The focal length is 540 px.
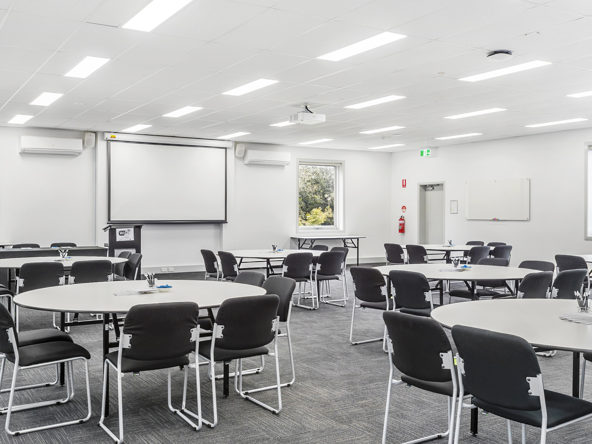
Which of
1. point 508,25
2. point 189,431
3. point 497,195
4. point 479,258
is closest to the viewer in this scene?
point 189,431

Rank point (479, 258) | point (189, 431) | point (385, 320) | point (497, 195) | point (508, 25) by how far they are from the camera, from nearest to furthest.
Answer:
1. point (385, 320)
2. point (189, 431)
3. point (508, 25)
4. point (479, 258)
5. point (497, 195)

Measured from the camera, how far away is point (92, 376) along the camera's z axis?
4378 mm

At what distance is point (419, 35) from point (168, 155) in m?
7.60

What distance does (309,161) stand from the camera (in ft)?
44.4

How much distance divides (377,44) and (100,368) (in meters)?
3.91

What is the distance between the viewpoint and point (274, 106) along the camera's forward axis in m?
8.33

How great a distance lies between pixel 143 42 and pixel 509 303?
3.98m

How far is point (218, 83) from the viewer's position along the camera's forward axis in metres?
6.79

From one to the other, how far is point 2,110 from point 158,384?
646 cm

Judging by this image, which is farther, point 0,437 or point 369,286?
point 369,286

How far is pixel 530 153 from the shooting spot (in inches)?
438

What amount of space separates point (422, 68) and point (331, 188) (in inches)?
320

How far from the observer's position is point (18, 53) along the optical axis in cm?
549

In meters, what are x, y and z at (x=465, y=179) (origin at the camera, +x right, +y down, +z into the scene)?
(3.97, -1.00, 12.59)

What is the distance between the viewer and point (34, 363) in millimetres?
3148

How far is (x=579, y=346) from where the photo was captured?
2251 mm

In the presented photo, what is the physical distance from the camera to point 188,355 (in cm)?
467

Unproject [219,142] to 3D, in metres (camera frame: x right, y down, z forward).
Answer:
(-1.72, -1.78, 12.03)

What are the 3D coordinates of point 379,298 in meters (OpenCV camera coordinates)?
(0.80, 0.73, 5.17)

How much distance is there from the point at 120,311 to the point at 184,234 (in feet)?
29.3

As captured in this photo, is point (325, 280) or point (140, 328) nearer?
point (140, 328)

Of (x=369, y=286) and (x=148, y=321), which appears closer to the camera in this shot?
(x=148, y=321)
